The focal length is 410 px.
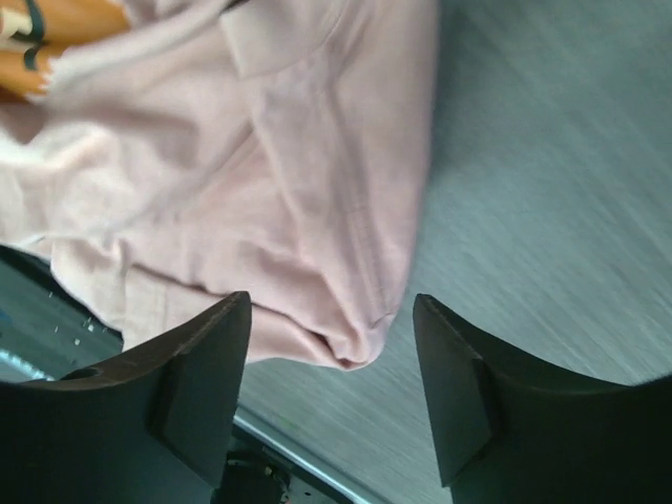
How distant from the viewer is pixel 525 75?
15.8cm

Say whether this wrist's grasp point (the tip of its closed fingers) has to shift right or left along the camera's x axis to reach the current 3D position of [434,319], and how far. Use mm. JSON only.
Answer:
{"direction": "right", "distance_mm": 30}

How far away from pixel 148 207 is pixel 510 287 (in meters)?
0.190

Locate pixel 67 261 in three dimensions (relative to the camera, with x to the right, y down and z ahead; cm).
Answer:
(-15.7, 0.6, 23.7)

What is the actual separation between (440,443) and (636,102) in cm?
14.7

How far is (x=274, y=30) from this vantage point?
0.149 m

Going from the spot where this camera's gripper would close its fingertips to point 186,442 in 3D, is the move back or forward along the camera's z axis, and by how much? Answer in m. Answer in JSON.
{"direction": "back", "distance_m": 0.062}

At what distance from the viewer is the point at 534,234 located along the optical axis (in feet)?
0.643

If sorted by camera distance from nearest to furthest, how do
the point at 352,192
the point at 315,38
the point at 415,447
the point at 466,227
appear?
the point at 315,38 → the point at 352,192 → the point at 466,227 → the point at 415,447

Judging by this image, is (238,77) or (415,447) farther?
(415,447)

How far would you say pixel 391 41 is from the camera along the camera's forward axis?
0.148 meters

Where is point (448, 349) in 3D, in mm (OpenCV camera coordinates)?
(28, 24, 102)

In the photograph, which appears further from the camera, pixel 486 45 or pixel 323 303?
pixel 323 303

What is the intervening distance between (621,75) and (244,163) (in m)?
0.154

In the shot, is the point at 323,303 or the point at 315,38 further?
the point at 323,303

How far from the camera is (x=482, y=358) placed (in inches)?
3.33

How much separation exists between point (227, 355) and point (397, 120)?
10.7 centimetres

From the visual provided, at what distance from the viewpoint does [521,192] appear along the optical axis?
0.185 metres

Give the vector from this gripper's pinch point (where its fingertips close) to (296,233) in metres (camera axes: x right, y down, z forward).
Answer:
(-0.017, -0.027, 0.053)

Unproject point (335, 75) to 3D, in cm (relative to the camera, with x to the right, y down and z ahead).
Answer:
(-0.1, -6.8, 15.8)

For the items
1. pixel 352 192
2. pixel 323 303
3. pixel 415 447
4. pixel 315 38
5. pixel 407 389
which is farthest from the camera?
pixel 415 447

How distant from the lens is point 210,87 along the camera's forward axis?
16.5 cm

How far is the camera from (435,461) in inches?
12.82

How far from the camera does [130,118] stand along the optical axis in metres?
0.180

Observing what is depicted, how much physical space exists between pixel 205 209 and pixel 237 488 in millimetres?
251

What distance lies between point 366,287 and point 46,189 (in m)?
0.168

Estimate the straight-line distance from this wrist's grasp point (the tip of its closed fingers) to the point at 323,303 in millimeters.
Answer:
79
